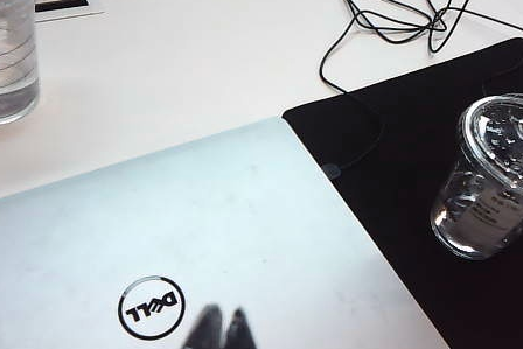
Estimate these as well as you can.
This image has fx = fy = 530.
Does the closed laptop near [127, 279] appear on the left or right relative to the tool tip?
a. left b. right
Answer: a.
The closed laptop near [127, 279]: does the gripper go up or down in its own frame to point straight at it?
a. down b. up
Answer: a.
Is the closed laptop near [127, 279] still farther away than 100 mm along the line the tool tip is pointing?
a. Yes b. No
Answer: a.
